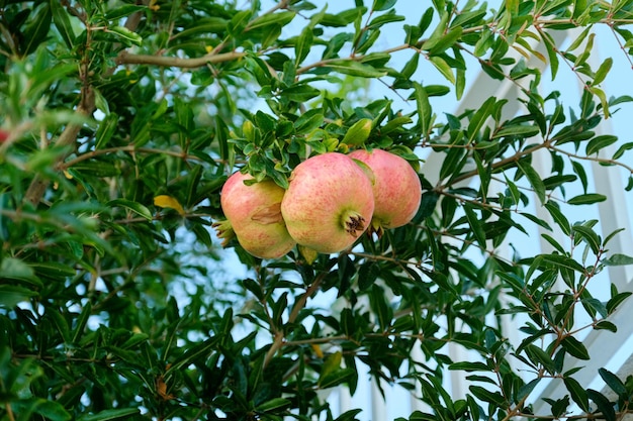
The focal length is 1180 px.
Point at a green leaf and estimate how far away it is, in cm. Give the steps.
Position in the image: (355, 69)
Edge pixels: (327, 64), (385, 74)
Apparent size = √((385 - 327)² + (74 - 64)²) = 59 px
Actual size ≈ 5.7 cm
Depth = focal length × actual size / apparent size = 1180 × 5.7 / 59 = 114.0 cm
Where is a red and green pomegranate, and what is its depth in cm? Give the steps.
Position in the image: (328, 202)
Edge pixels: (315, 249), (341, 153)
Apparent size = √((341 - 315)² + (249 - 153)²) = 99 px
Actual size ≈ 7.9 cm
Depth = focal length × actual size / apparent size = 1180 × 7.9 / 99 = 94.2 cm
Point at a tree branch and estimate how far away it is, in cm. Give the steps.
Position in the image: (176, 61)
Edge pixels: (115, 61), (245, 55)
Apparent size = √((245 - 115)² + (61 - 55)²) = 130 px
Actual size ≈ 13.5 cm
Depth = focal length × actual size / apparent size = 1180 × 13.5 / 130 = 122.5 cm
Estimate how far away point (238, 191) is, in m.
0.984
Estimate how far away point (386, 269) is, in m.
1.259
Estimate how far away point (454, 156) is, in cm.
117.0
